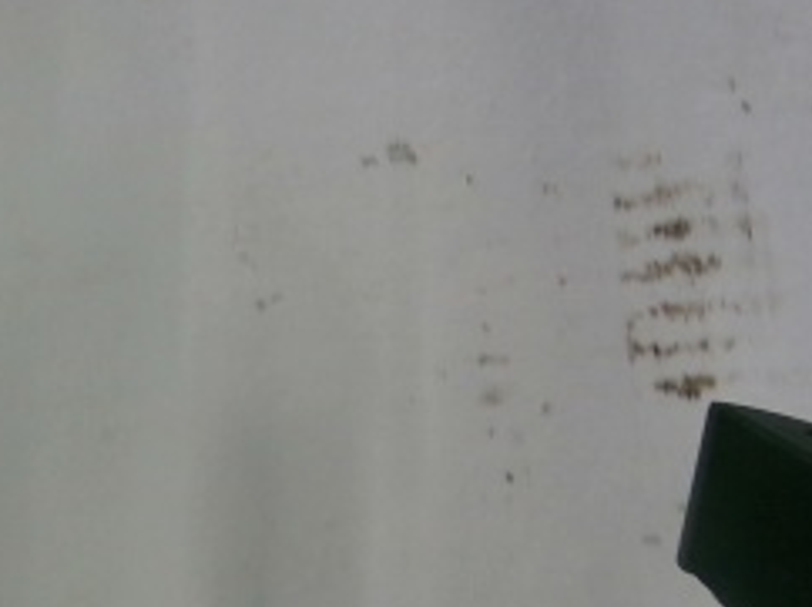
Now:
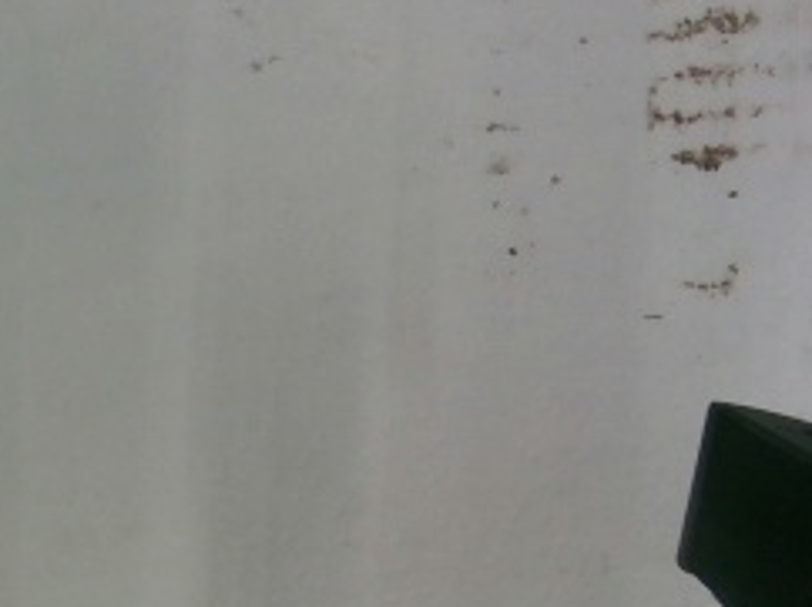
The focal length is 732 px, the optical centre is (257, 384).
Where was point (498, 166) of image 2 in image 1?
[491, 396]
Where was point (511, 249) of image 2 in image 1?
[508, 477]
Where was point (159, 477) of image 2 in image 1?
out of view
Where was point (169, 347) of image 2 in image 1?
[175, 573]
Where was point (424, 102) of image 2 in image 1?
[418, 337]
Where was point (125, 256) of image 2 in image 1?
[134, 483]
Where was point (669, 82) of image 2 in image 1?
[645, 317]
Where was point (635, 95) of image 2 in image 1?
[615, 330]
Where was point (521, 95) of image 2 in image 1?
[509, 330]
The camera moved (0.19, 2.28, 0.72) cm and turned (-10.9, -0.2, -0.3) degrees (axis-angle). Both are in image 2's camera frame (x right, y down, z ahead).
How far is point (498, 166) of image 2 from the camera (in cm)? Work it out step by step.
Same point in image 1: (491, 396)
Lens distortion: small
Corrected for the turn = (491, 396) rotated by (10.9, 0.2, 0.3) degrees = (498, 257)
Shift in y = 257 − 166 = 91 px
Pixels from centre = 257 − 384 = -127 px
Depth = (focal length × move down − pixels from centre × move ahead) ÷ shift = (732 × 2.28 − (-127) × 0.72) ÷ 91 = (1668.96 − (-91.44)) ÷ 91 = 1760.4 ÷ 91 = 19.3 cm
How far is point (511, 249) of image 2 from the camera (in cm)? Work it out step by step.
Same point in image 1: (508, 477)
Lens distortion: small
Corrected for the turn = (508, 477) rotated by (10.9, 0.2, 0.3) degrees = (509, 339)
Shift in y = 339 − 249 = 90 px
Pixels from centre = 339 − 384 = -45 px
Depth = (focal length × move down − pixels from centre × move ahead) ÷ shift = (732 × 2.28 − (-45) × 0.72) ÷ 90 = (1668.96 − (-32.4)) ÷ 90 = 1701.36 ÷ 90 = 18.9 cm
